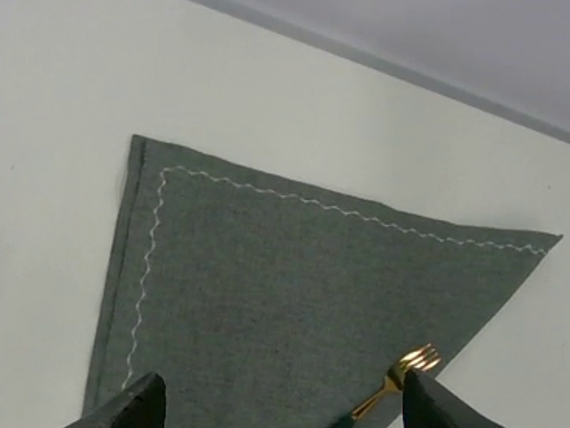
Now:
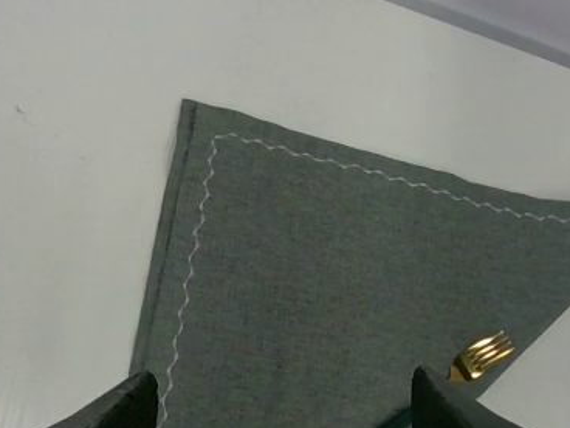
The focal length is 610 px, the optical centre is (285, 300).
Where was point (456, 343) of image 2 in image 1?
[388, 356]
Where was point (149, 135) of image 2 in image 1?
[101, 167]
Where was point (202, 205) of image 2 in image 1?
[152, 232]
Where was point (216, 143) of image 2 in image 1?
[164, 175]
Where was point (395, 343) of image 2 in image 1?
[334, 357]
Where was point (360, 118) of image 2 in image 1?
[296, 153]
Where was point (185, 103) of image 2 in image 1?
[134, 138]
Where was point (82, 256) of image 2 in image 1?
[39, 280]
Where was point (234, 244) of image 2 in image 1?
[183, 267]
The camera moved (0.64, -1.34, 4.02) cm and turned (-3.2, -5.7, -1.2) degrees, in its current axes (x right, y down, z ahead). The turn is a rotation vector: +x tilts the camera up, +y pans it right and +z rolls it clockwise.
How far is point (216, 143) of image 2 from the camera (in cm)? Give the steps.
Same point in image 1: (164, 175)
Lens distortion: small
Without the rotation = (164, 175) rotated by (3.2, 5.7, 1.2) degrees = (228, 139)
Parallax in x = 228 − 216 = 12 px
Pixels from centre = 228 − 285 = -57 px
Depth = (focal length × move right − pixels from centre × move ahead) / parallax = (610 × 0.64 − (-57) × 4.02) / 12 = (390.4 − (-229.14)) / 12 = 619.54 / 12 = 51.6 cm
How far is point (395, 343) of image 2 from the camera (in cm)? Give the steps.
Same point in image 1: (334, 357)
Lens distortion: small
Without the rotation = (334, 357) rotated by (3.2, 5.7, 1.2) degrees = (395, 325)
Parallax in y = 325 − 343 = -18 px
Pixels from centre = 325 − 300 = 25 px
Depth = (focal length × move down − pixels from centre × move ahead) / parallax = (610 × (-1.34) − 25 × 4.02) / (-18) = (-817.4 − 100.5) / (-18) = -917.9 / (-18) = 51.0 cm
